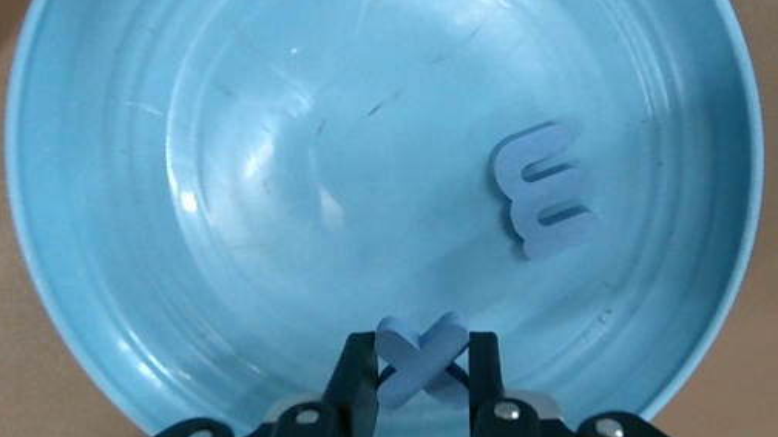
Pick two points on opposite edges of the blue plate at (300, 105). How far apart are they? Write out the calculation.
True size ≈ 19.7 cm
Opposite edges: (9, 113), (757, 93)
Apparent size = √((757 − 9)² + (113 − 93)²) = 748 px
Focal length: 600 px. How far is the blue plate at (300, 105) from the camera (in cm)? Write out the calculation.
Distance from the camera = focal length × true size / apparent size = 600 × 19.7 / 748 = 15.8 cm
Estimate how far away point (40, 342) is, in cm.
19.5
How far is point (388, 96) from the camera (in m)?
0.177
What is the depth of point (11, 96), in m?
0.158
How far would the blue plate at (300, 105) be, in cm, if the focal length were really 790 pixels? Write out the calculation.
Distance from the camera = focal length × true size / apparent size = 790 × 19.7 / 748 = 20.8 cm
